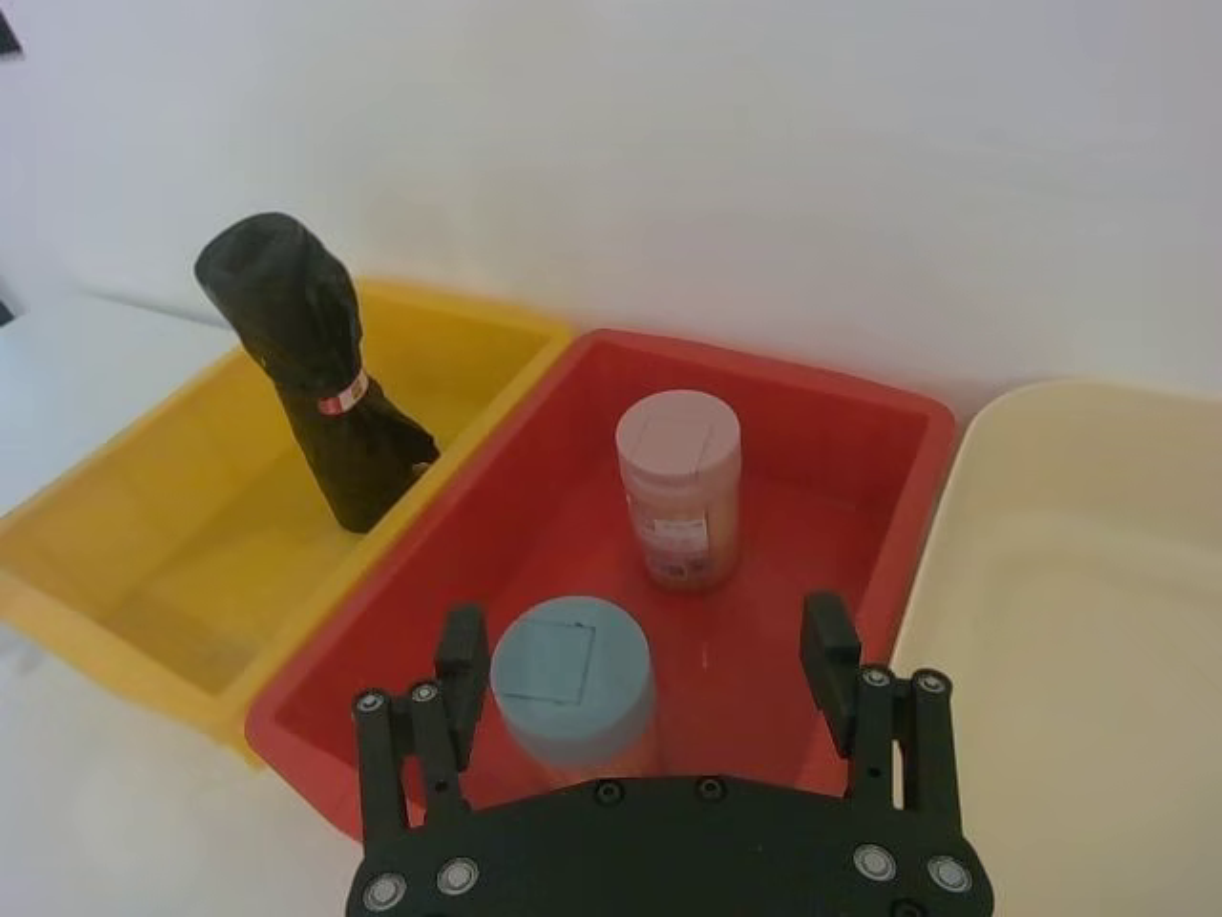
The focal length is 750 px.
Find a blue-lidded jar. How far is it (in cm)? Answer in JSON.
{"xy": [568, 679], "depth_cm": 22.5}
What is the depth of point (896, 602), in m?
0.246
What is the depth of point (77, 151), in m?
0.521
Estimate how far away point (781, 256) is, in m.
0.340
